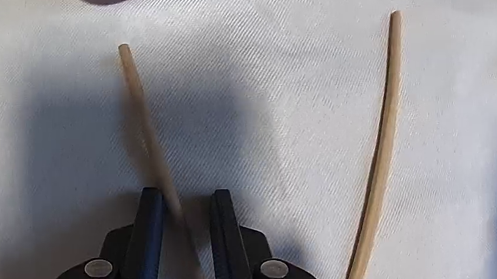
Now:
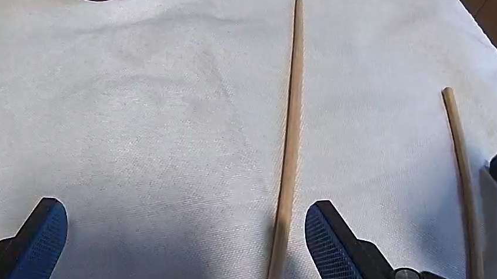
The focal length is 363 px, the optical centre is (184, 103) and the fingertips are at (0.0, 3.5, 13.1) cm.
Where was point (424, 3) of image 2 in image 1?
out of view
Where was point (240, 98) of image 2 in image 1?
[303, 192]
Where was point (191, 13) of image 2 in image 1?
[241, 36]
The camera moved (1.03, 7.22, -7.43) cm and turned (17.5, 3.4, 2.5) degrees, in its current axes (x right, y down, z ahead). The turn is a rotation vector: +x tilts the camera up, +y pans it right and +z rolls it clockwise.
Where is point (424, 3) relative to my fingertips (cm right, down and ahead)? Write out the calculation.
In image 1: out of view, so can't triangulate
Depth ≈ 23.4 cm
Right of the camera ≈ 19.1 cm
Down from the camera ≈ -7.9 cm
Offset = (right, down, depth) − fingertips = (19.1, -7.9, 23.4) − (0.0, 3.5, 13.1) = (19.1, -11.4, 10.3) cm
If I closed now, would that point be between the fingertips? no
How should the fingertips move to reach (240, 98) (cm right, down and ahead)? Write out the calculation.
In image 1: (303, 192)
Lens distortion: small
Without the rotation = (303, 192) rotated by (-17.5, -3.4, -2.5) degrees = (300, 314)
Parallax in y = 314 − 98 = 216 px
Pixels from centre = 314 − 103 = 211 px
Depth = (focal length × move down − pixels from centre × move ahead) / parallax = (363 × 7.22 − 211 × (-7.43)) / 216 = (2620.86 − (-1567.73)) / 216 = 4188.59 / 216 = 19.4 cm
Right of the camera = (x − centre x) × depth / focal length = (240 − 184) × 19.4 / 363 = 3.0 cm
Down from the camera = (y − centre y) × depth / focal length = (98 − 103) × 19.4 / 363 = -0.3 cm
Offset = (right, down, depth) − fingertips = (3.0, -0.3, 19.4) − (0.0, 3.5, 13.1) = (3.0, -3.8, 6.3) cm
If I closed now, would that point be between the fingertips? no
